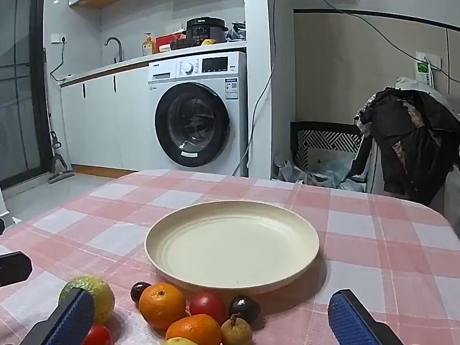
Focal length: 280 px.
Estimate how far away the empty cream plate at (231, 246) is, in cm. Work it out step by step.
True size ≈ 19.2 cm
Edges: (144, 244), (319, 249)
Apparent size = √((319 − 144)² + (249 − 244)²) = 175 px
Distance from the camera = focal length × true size ÷ apparent size = 280 × 19.2 ÷ 175 = 30.7 cm
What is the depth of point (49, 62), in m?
2.178
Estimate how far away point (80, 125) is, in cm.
239.7
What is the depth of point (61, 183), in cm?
244.5
